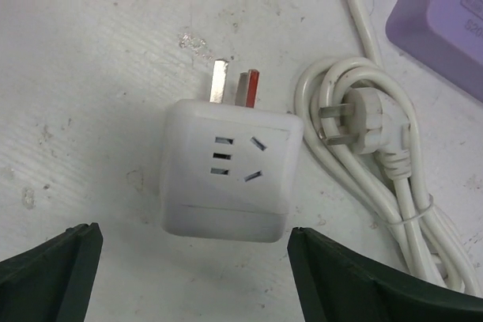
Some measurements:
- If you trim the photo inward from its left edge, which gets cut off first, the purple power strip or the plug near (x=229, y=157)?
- the plug
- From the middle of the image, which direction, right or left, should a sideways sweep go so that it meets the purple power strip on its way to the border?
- right
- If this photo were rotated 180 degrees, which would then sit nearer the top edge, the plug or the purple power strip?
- the plug
